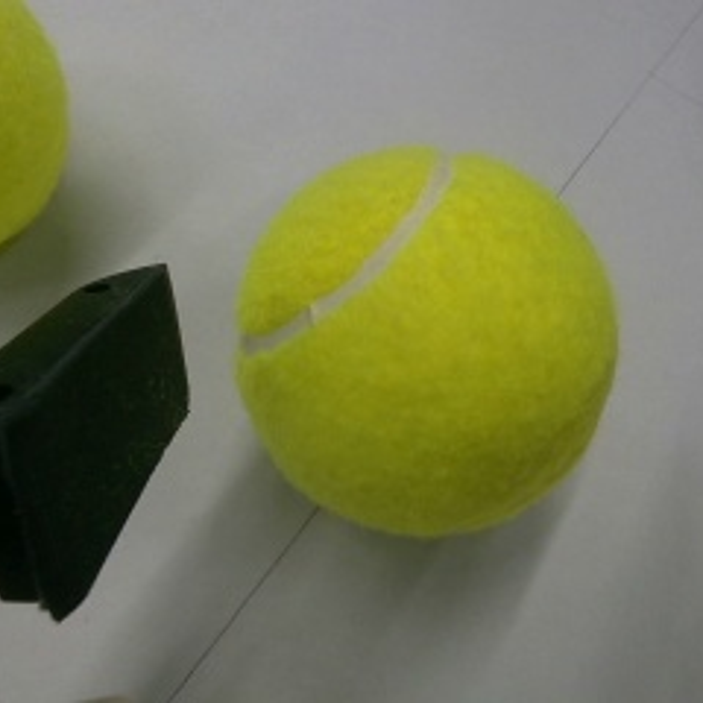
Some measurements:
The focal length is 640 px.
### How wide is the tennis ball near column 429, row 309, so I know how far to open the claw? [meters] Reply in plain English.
About 0.057 m, judging by the image.

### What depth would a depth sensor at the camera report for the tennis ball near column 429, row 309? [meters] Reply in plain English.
0.083 m.

